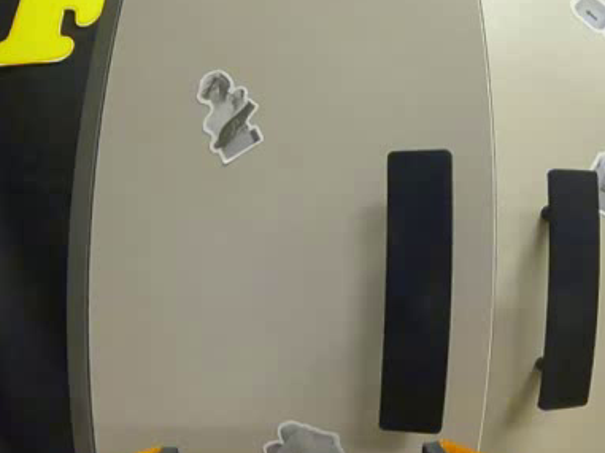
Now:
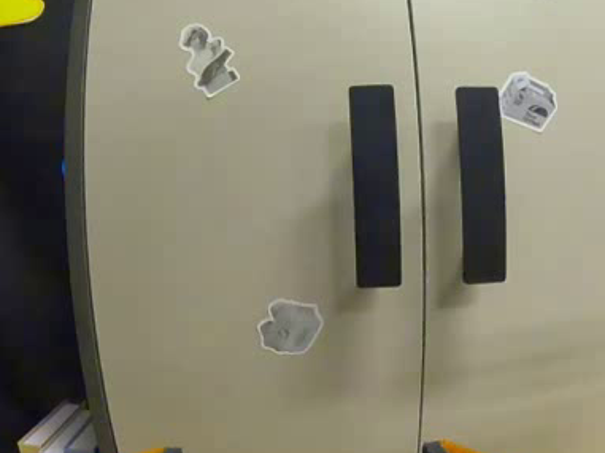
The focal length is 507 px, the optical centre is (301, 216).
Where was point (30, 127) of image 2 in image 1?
[50, 171]
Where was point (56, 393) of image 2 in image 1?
out of view
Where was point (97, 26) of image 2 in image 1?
[112, 67]
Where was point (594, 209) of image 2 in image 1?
out of view
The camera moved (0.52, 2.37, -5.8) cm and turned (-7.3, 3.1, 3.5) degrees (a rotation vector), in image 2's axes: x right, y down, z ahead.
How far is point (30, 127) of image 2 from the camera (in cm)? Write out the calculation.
Match in image 1: (50, 171)
Lens distortion: too large to triangulate
Depth by eye ≈ 86.4 cm
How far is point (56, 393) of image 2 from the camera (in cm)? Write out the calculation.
Match in image 1: out of view, so can't triangulate
Depth by eye ≈ 87.8 cm
